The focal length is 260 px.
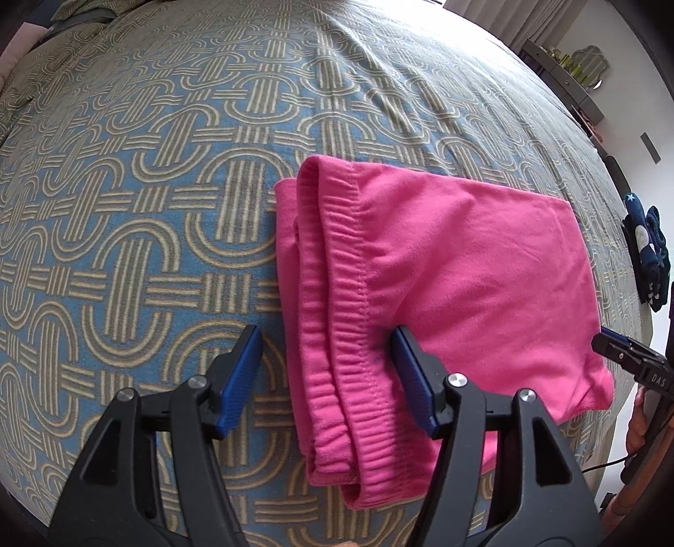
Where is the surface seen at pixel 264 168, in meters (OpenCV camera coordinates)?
(-0.040, -0.064, 0.159)

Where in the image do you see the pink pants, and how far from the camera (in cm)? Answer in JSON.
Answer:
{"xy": [455, 269], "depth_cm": 12.0}

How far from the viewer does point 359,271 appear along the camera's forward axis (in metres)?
0.105

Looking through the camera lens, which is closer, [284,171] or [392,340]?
[392,340]

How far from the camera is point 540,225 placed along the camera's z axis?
5.81 inches

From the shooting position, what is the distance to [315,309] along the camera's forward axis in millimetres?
103

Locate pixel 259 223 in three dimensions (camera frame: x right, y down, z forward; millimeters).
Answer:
(-38, -25, 143)

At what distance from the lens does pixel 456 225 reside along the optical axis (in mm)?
127

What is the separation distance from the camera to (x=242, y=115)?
17.6cm

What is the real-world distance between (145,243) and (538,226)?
0.270 meters

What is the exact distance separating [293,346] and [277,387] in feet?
0.078

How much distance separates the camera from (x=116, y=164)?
14.1 cm

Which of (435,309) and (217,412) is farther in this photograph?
(435,309)

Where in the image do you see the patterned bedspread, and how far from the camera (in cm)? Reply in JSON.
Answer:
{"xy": [139, 189], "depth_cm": 13.7}

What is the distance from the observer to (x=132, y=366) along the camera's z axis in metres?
0.100

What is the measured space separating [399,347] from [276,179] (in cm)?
12.3

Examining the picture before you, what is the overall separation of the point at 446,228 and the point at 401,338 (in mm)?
63

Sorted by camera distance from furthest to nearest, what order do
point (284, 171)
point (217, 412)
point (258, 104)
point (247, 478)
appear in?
point (258, 104) > point (284, 171) > point (247, 478) > point (217, 412)

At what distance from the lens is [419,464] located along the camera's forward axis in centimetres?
7.9
